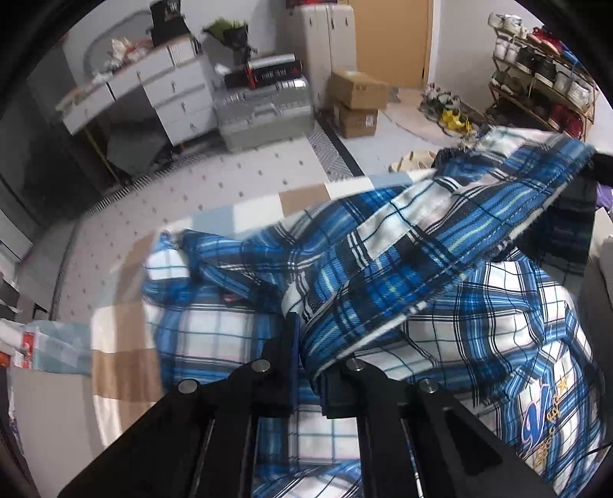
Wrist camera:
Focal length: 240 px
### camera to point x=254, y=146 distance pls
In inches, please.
45.6

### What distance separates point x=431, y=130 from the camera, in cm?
116.8

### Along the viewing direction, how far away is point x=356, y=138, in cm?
112.2

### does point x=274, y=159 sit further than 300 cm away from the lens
no

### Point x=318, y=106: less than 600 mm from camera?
no

